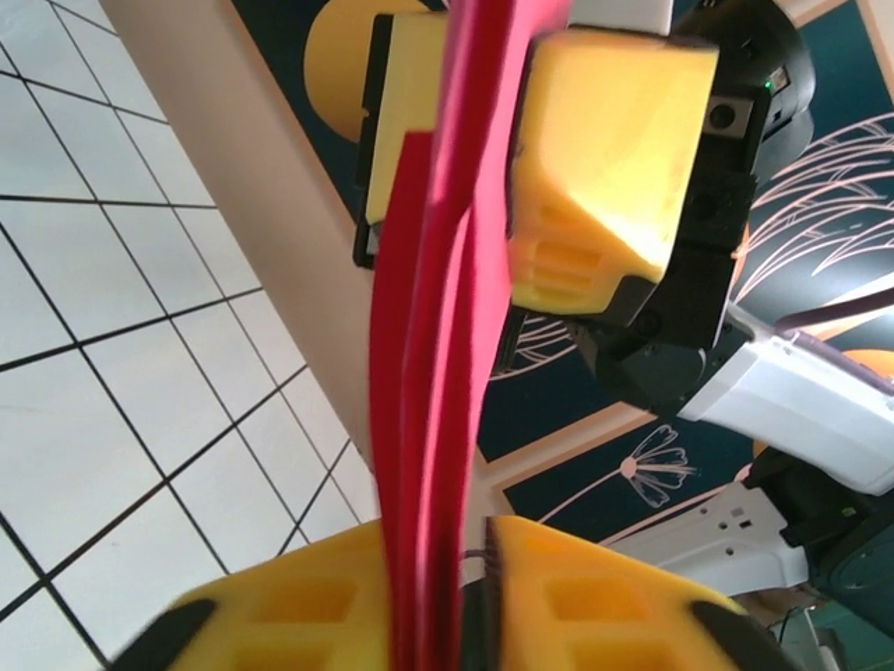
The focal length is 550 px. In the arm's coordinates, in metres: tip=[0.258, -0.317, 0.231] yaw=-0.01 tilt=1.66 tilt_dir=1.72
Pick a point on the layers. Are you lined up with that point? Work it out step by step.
Layers: at (435, 280)
Where the gripper would land if it went straight down: left of the image
Offset right in the image ≈ -0.044 m (measured parallel to the ground, though from here the point appears right of the landing spot)
Offset up in the image ≈ -0.022 m
Image right, in the arm's axes = (cos(yaw), sin(yaw)) = (cos(-0.01), sin(-0.01)) = (1.000, -0.010)
Image up, in the arm's axes = (-sin(yaw), cos(yaw)) = (0.010, 1.000)
Move = offset right · image right + offset up · image up = -0.044 · (1.000, -0.010) + (-0.022) · (0.010, 1.000) = (-0.044, -0.022) m
New position = tip + move = (0.258, -0.317) + (-0.044, -0.022) = (0.214, -0.339) m
Distance to move = √((-0.044)² + (-0.022)²) = 0.049 m
Lined up (within 0.02 m)? 0.049 ≥ 0.02, so no
